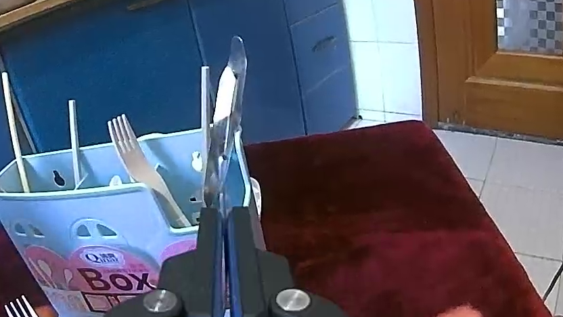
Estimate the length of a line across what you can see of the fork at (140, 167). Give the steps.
Actual size ~ 8.3 cm
Endpoints: (111, 119), (176, 228)
Size in pixels = sqrt((176 - 111)**2 + (228 - 119)**2) = 127 px
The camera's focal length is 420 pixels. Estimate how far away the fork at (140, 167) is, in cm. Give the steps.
Depth = focal length * actual size / size in pixels = 420 * 8.3 / 127 = 27.4 cm
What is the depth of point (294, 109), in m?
1.359
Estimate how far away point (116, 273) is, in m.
0.260
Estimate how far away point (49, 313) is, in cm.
32.7
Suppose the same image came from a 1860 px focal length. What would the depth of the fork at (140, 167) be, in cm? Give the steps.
Depth = focal length * actual size / size in pixels = 1860 * 8.3 / 127 = 121.6 cm
